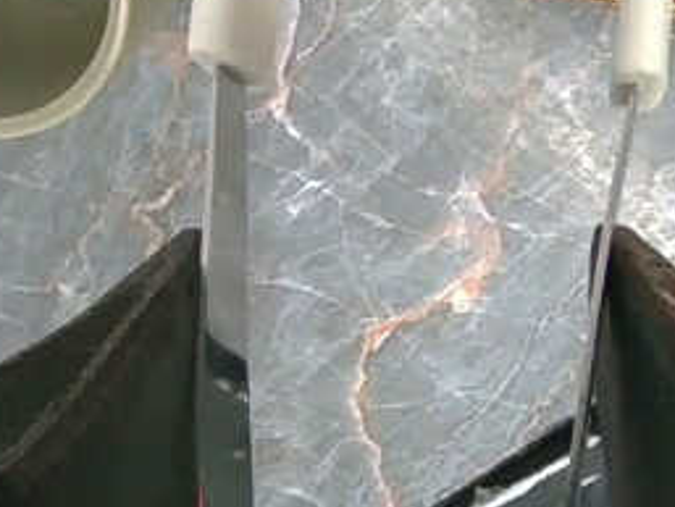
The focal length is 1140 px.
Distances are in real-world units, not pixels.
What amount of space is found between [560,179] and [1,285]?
152 millimetres

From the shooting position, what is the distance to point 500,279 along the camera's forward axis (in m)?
0.280

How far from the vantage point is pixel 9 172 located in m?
0.296

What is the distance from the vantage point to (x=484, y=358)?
0.957ft

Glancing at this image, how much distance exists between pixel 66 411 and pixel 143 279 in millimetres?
34

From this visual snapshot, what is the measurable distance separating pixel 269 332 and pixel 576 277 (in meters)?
0.081

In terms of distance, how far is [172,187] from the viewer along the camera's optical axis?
28.8 cm

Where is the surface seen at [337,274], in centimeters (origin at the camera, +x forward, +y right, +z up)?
(28.9, 0.0, -0.5)

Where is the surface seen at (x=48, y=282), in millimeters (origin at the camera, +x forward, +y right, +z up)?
(310, -76, -7)

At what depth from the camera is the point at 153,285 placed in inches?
4.77

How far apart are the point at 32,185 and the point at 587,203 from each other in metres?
0.140

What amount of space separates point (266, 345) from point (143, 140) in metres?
0.063

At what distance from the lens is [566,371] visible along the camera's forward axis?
0.288 metres

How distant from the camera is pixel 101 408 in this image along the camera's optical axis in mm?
93

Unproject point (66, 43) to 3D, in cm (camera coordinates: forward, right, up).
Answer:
(25.1, -5.9, 4.7)

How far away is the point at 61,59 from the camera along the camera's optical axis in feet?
0.801

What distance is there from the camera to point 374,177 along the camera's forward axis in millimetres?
274
